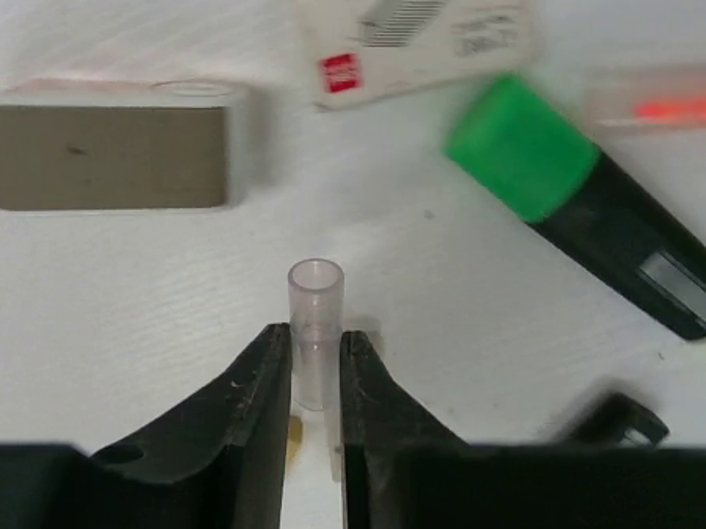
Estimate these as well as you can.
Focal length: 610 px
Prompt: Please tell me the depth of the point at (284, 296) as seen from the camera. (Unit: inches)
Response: 7.3 in

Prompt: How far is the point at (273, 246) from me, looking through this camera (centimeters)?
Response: 17.9 cm

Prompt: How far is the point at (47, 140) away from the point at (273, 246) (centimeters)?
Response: 7.0 cm

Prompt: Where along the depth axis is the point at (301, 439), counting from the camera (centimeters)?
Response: 20.2 cm

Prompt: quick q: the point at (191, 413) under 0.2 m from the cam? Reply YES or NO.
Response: YES

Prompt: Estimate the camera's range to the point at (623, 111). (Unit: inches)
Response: 6.4 in

